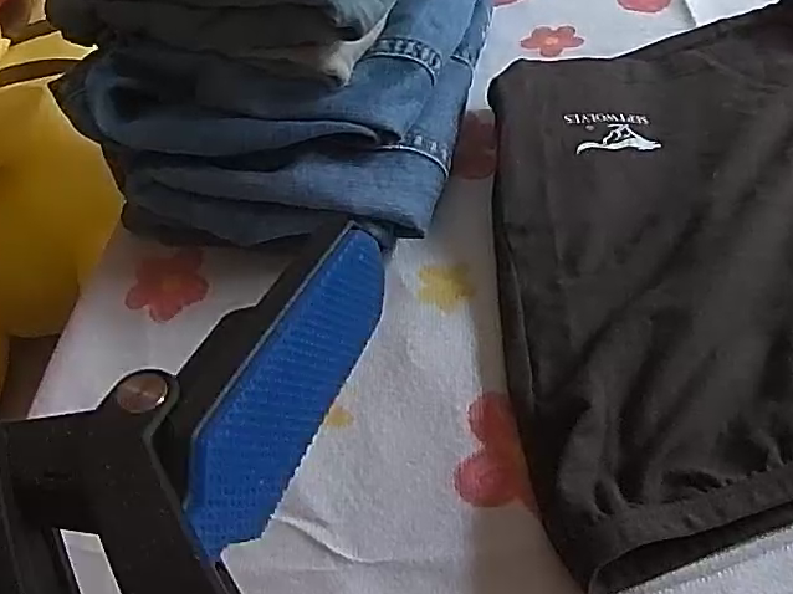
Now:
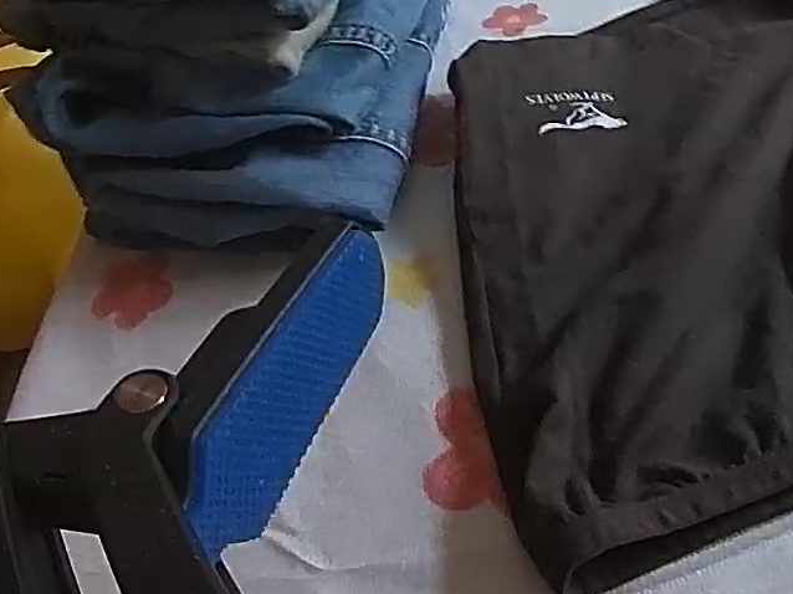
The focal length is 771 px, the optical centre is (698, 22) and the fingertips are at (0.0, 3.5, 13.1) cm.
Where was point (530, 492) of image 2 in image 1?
[560, 493]
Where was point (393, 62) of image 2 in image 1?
[438, 77]
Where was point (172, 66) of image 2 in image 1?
[221, 69]
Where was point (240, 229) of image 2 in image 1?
[280, 230]
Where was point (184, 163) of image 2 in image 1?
[231, 163]
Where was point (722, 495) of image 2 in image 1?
[745, 500]
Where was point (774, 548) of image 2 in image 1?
out of view
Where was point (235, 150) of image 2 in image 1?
[282, 154]
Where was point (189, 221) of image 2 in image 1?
[230, 220]
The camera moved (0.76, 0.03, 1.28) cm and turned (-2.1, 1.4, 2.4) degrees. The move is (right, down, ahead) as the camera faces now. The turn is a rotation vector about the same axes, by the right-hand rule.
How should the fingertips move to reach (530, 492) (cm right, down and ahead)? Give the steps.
Same point in image 1: (560, 493)
Lens distortion: too large to triangulate
Depth ≈ 17.5 cm
Right of the camera ≈ -4.5 cm
Down from the camera ≈ 12.6 cm
Offset = (right, down, depth) − fingertips = (-4.5, 12.6, 17.5) − (0.0, 3.5, 13.1) = (-4.5, 9.1, 4.4) cm
Between the fingers? no
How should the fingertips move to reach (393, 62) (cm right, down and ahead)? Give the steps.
Same point in image 1: (438, 77)
Lens distortion: too large to triangulate
Depth ≈ 29.3 cm
Right of the camera ≈ -12.3 cm
Down from the camera ≈ 1.6 cm
Offset = (right, down, depth) − fingertips = (-12.3, 1.6, 29.3) − (0.0, 3.5, 13.1) = (-12.3, -1.9, 16.2) cm
Between the fingers? no
